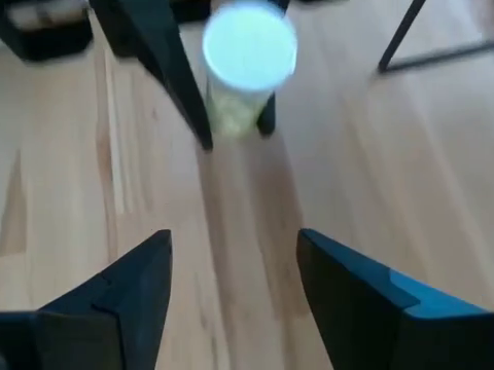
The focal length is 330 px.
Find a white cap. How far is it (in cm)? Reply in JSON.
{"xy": [250, 40], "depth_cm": 8.5}
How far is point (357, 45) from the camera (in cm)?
35.3
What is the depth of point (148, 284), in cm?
7.4
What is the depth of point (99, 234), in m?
0.324
